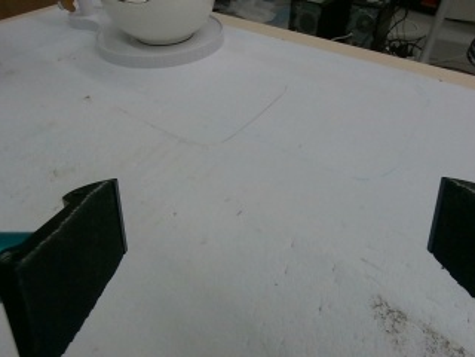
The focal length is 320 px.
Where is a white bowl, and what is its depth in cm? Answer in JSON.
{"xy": [159, 21], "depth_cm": 35.4}
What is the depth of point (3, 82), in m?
0.363
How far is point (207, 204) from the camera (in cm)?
22.8
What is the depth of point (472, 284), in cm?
7.9
